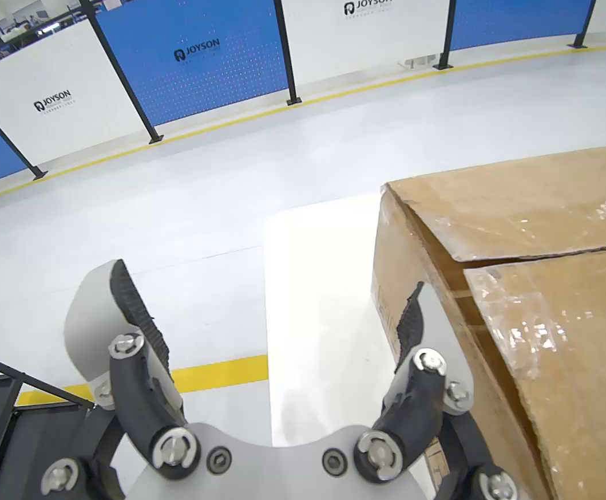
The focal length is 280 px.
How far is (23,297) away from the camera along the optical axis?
1391 millimetres

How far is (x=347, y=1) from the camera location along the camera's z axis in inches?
88.89

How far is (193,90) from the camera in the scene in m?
2.488

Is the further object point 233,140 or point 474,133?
point 233,140

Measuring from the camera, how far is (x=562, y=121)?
1.802 meters

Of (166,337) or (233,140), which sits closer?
(166,337)

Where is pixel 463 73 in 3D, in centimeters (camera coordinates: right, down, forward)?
(137.9, -152.3, 251.3)

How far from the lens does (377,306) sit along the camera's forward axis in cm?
34.1

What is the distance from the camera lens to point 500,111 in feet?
6.508

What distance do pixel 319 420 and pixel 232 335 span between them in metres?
0.922

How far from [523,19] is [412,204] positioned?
3.433m

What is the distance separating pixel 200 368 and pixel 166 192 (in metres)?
1.424

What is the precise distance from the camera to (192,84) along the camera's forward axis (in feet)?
8.046

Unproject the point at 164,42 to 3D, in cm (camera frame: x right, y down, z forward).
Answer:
(-113.7, -172.0, 220.1)

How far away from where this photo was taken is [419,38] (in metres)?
2.495

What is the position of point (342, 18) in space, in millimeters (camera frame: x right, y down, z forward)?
(324, -1893, 2334)

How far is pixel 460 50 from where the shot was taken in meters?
2.715

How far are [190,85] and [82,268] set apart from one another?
188.1 centimetres

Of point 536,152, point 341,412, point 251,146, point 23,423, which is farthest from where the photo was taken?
point 251,146

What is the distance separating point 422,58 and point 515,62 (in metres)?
0.788

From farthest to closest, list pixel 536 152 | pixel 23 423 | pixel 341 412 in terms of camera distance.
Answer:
pixel 536 152 > pixel 23 423 > pixel 341 412

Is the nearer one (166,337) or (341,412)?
(341,412)

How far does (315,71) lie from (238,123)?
2.738ft
